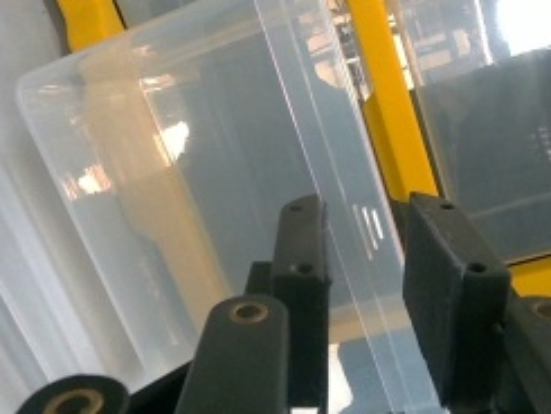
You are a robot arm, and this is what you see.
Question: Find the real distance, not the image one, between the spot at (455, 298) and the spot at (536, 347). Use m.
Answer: about 0.014 metres

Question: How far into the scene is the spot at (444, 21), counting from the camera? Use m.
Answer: about 0.167 metres

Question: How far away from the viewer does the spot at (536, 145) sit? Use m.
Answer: about 0.171 metres

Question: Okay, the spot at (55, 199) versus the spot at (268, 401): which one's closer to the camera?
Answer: the spot at (268, 401)

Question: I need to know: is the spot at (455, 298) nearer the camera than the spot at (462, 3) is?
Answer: yes

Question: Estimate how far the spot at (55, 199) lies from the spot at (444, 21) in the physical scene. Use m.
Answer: about 0.146 metres

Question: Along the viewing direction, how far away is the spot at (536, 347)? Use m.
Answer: about 0.061 metres

